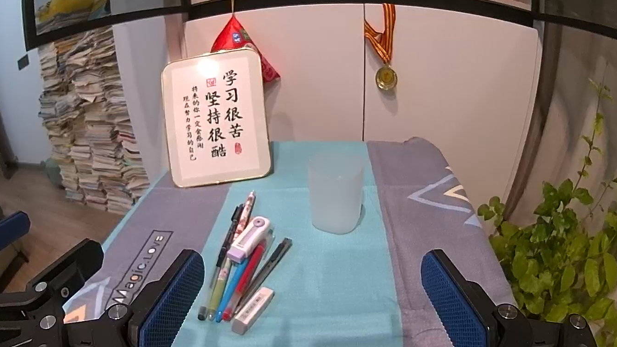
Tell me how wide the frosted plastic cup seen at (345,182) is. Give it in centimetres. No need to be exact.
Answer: about 7 centimetres
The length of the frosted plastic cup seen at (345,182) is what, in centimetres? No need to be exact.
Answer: about 11 centimetres
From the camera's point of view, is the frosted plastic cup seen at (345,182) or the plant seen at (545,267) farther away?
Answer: the plant
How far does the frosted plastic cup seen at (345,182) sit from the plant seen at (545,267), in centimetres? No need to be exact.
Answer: about 49 centimetres
